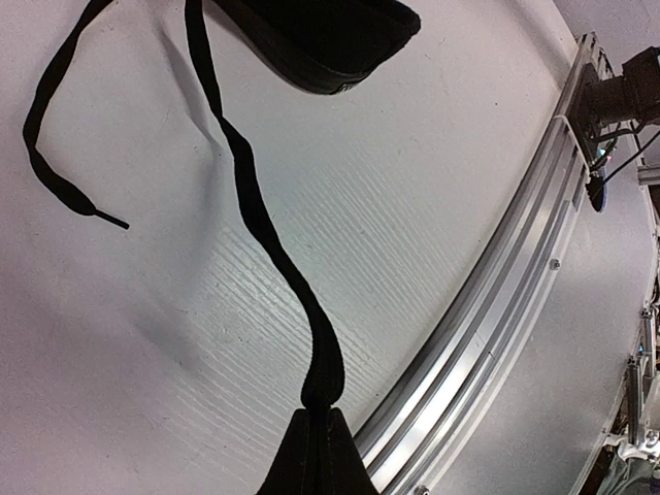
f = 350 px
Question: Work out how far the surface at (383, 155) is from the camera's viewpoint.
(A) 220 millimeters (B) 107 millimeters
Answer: (A)

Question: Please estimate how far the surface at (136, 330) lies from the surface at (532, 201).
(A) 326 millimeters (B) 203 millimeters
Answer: (A)

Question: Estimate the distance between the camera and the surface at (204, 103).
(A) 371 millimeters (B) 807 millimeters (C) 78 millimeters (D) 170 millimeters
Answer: (D)

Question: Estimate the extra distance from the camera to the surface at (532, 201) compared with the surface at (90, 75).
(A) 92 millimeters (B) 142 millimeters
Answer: (B)

